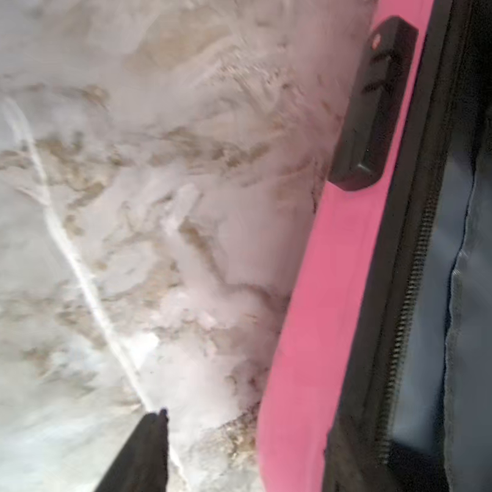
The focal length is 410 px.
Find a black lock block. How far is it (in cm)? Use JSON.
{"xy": [373, 105], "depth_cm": 17.8}
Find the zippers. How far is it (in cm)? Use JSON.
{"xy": [408, 298], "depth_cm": 14.2}
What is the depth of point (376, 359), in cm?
13.7
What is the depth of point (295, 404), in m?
0.172
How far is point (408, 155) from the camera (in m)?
0.159
